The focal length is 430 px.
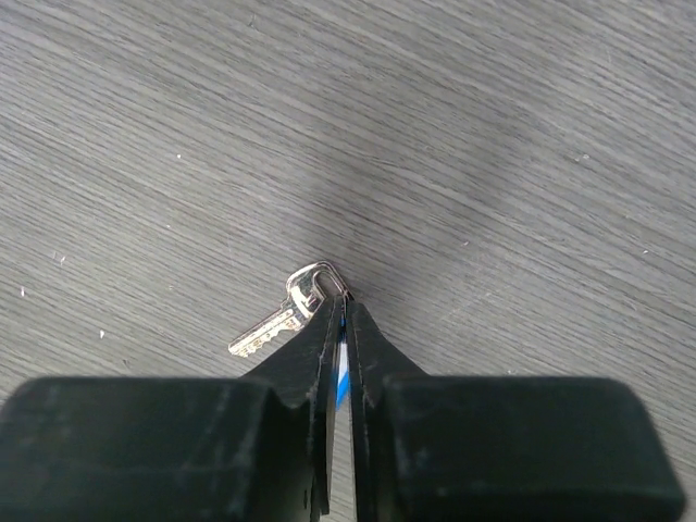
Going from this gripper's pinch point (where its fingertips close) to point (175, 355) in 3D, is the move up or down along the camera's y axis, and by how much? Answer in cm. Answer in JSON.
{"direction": "down", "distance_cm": 2.0}

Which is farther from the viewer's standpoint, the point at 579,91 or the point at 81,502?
the point at 579,91

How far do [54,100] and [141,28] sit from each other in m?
0.041

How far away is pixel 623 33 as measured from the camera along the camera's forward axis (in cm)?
13.6

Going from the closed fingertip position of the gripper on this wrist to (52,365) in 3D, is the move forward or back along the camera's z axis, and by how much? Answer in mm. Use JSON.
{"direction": "forward", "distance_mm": 23}

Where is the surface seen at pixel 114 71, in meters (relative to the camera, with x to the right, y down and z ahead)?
(-0.081, -0.066, 0.146)

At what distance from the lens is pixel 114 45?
0.474 ft

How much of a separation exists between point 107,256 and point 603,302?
0.186 metres

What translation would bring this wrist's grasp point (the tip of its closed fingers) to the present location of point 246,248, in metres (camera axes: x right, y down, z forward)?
(-0.035, -0.022, 0.008)

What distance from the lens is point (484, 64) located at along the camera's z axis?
14.0 centimetres

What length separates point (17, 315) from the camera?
16.8 cm

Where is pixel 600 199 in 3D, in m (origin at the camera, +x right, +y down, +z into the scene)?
(0.088, -0.021, 0.147)

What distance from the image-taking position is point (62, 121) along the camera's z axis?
15.1 cm

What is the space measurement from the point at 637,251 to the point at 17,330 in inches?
9.41

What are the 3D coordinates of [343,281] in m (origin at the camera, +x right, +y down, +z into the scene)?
(-0.002, 0.008, 0.157)

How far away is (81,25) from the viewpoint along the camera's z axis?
144 mm

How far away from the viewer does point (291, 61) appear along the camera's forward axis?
0.143m

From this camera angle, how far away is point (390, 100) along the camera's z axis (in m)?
0.144

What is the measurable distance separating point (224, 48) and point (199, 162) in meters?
0.039

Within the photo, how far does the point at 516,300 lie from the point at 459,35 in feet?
0.308

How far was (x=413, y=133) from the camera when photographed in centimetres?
14.6

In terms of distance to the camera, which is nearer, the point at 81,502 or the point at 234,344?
the point at 81,502

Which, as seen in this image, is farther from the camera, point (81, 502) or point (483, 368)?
point (483, 368)

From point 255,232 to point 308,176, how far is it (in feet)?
0.093

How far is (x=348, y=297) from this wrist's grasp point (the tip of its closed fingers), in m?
0.009
